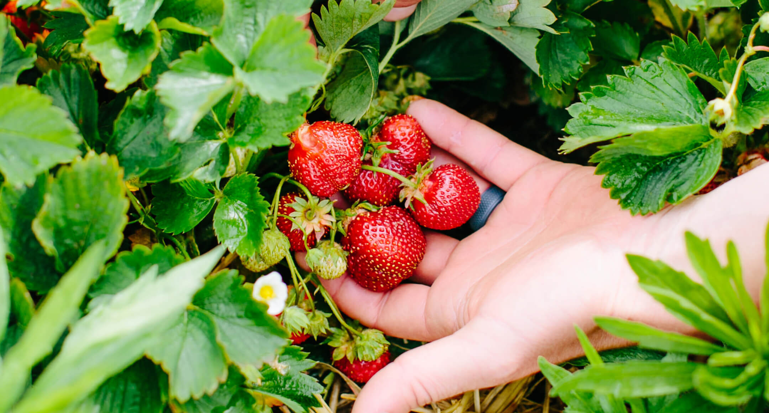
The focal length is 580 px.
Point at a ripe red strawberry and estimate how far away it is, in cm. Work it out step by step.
Location: (383, 247)
Edges: (361, 285), (405, 210)
Size in the image = √((405 − 361)² + (285 − 210)²) = 87 px
Actual size ≈ 3.7 cm
Depth = focal length × actual size ÷ size in the image = 580 × 3.7 ÷ 87 = 24.7 cm
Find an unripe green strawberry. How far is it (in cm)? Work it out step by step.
Location: (268, 251)
Edges: (249, 269), (284, 235)
Size in the image = √((284 − 249)² + (269 − 235)²) = 49 px
Actual size ≈ 1.9 cm
Depth = focal length × actual size ÷ size in the image = 580 × 1.9 ÷ 49 = 22.5 cm
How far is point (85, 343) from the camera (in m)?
0.138
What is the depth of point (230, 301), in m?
0.175
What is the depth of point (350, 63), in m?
0.248
